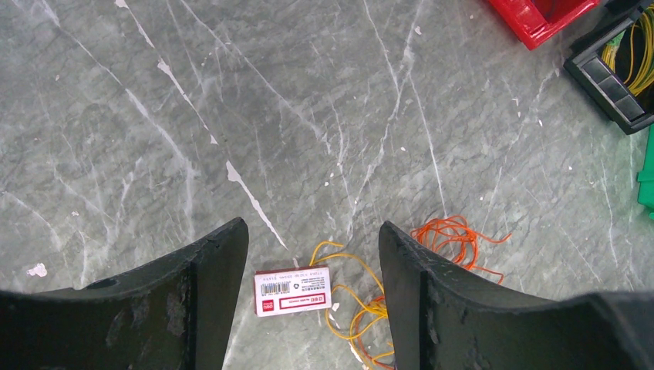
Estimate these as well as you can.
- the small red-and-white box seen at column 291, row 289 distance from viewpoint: 30.4 centimetres
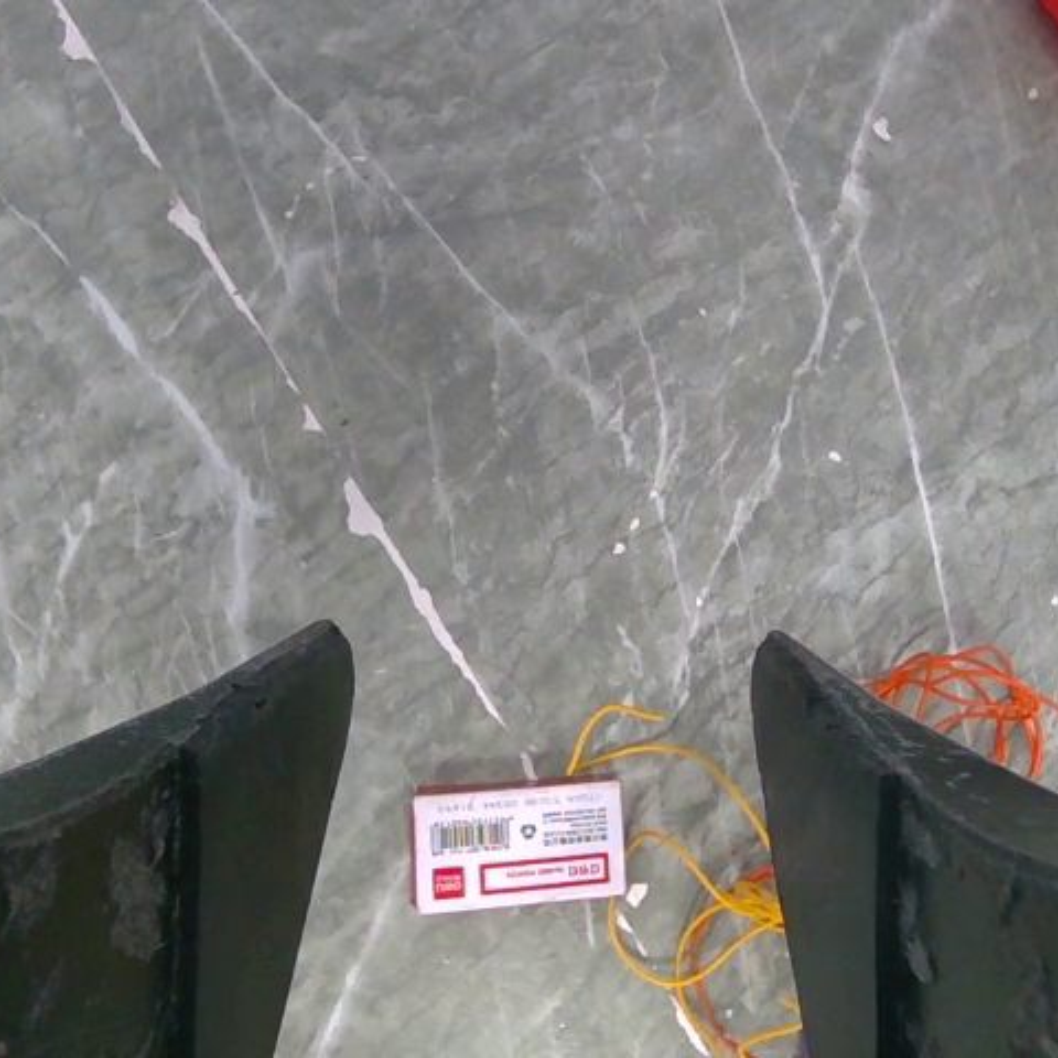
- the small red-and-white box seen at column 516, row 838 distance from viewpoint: 31.2 centimetres
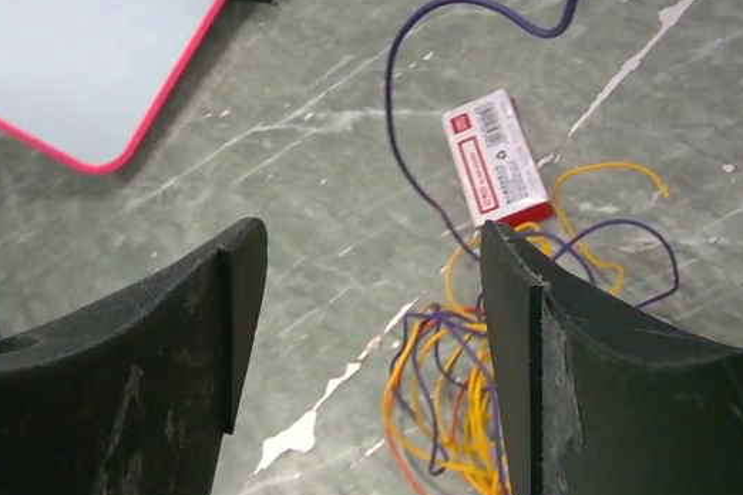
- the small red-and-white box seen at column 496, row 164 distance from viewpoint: 30.7 centimetres
